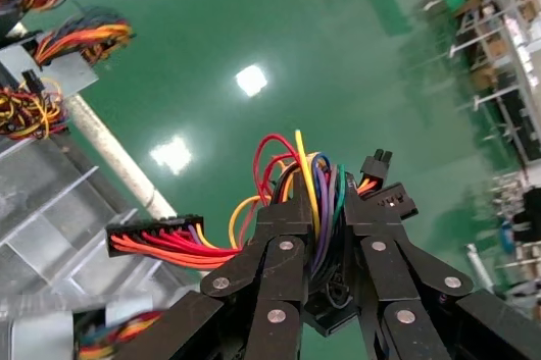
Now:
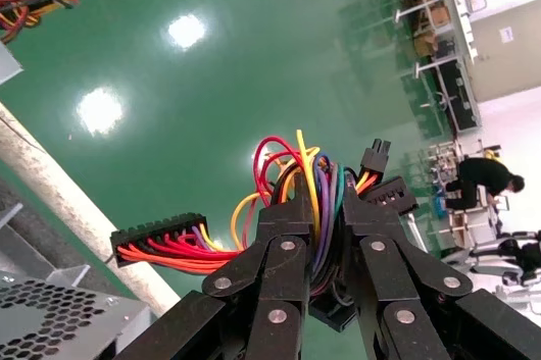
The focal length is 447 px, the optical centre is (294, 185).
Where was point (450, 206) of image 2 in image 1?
[518, 239]
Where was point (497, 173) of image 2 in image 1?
out of view
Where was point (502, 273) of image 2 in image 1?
out of view
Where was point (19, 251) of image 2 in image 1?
[94, 197]
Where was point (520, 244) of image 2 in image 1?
out of view
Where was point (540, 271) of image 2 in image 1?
out of view
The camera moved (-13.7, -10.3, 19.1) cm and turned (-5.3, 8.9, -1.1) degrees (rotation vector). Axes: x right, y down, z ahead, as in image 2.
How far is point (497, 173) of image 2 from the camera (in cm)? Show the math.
In image 1: out of view, so can't triangulate
Estimated depth ≈ 630.2 cm
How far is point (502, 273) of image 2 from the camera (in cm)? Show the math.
In image 1: out of view, so can't triangulate
Estimated depth ≈ 474.9 cm
